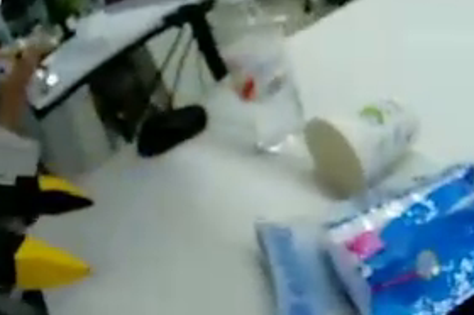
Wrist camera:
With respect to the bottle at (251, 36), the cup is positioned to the right in the frame.
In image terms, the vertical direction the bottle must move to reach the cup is down.
